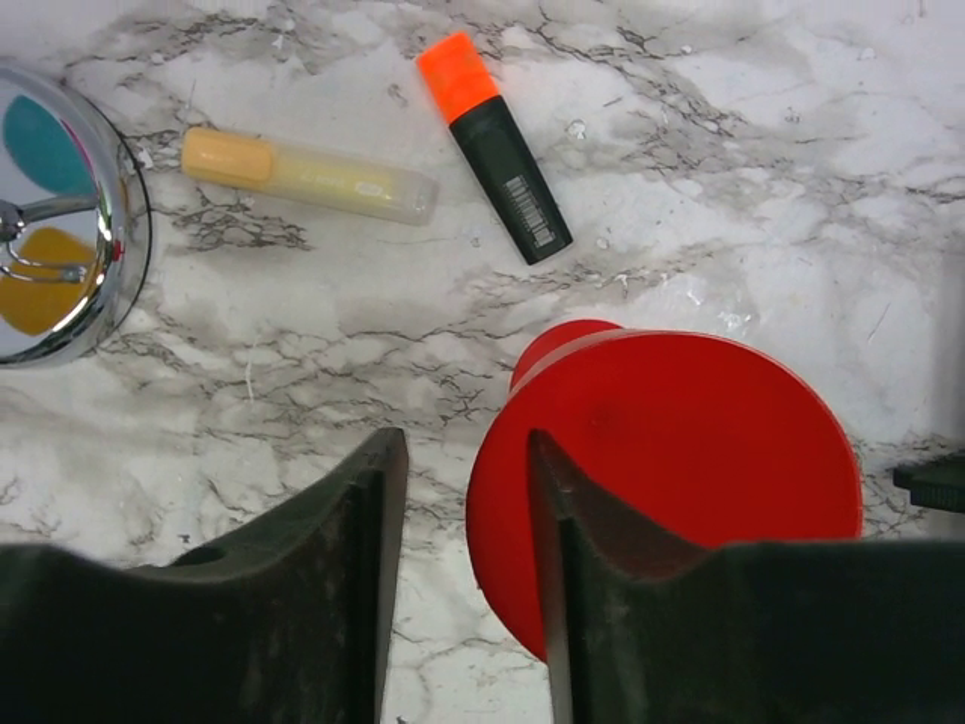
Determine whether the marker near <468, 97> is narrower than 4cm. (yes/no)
Yes
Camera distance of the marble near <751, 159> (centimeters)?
27.1cm
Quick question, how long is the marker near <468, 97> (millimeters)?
105mm
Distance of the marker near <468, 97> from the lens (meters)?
0.260m
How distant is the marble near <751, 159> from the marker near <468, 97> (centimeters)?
13.3cm
